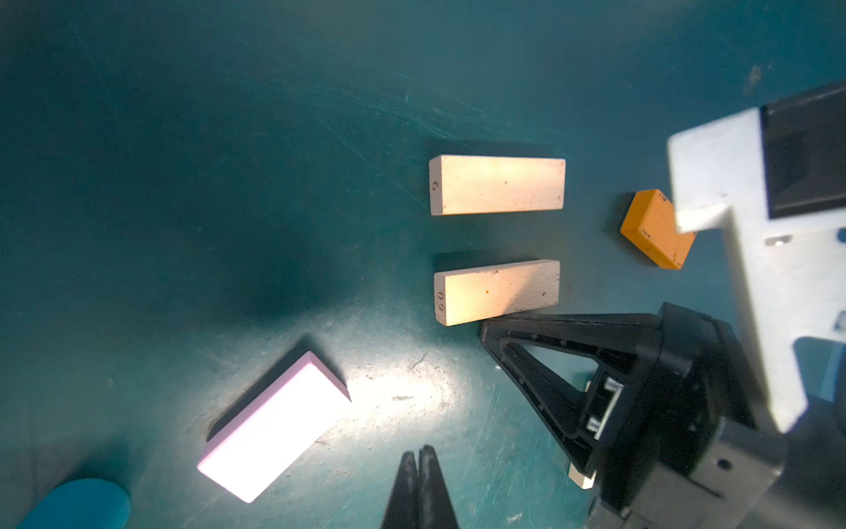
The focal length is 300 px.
Looking at the picture, what's the actual width of the pink bar?
1.2 in

From where this photo was taken, how far away is the pink bar?
5.2 in

